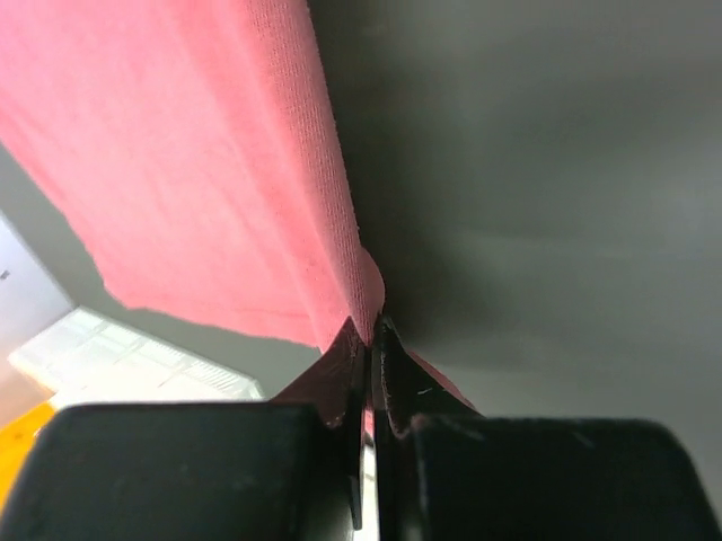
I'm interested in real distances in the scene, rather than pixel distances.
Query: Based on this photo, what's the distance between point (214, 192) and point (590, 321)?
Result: Roughly 17.5 cm.
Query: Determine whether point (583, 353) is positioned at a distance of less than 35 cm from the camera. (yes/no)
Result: Yes.
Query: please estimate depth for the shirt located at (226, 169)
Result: Roughly 19.7 cm.
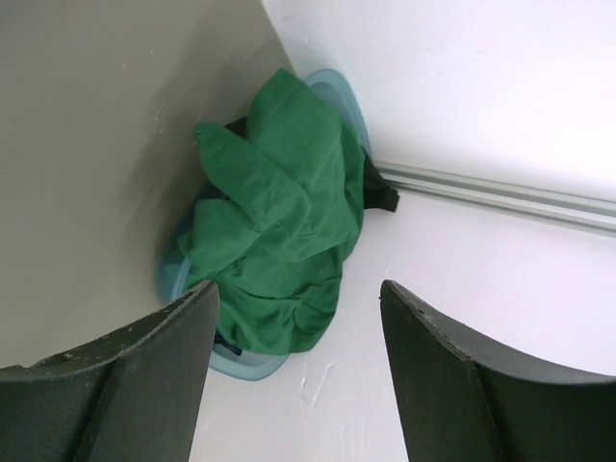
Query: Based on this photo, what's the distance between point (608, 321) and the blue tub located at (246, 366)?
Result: Roughly 41.0 cm.
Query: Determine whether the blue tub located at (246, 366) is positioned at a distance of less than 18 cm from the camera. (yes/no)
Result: No.
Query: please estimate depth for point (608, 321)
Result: Roughly 41.3 cm.
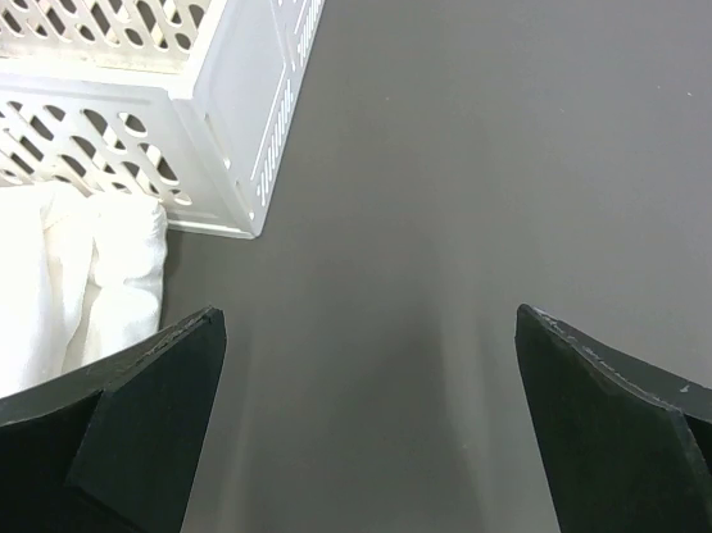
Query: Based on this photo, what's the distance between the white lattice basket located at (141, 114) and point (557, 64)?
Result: Roughly 20.3 cm.
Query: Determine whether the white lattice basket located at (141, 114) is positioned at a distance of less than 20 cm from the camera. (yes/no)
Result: Yes.
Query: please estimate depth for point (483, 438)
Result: Roughly 17.8 cm.
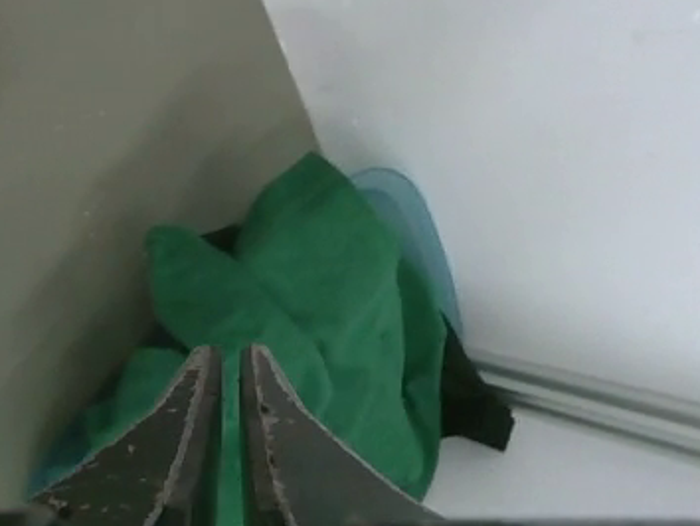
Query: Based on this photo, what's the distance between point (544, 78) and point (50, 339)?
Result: Roughly 30.8 cm.
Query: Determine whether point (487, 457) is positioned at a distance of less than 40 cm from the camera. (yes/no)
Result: No.
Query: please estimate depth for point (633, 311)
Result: Roughly 53.5 cm.
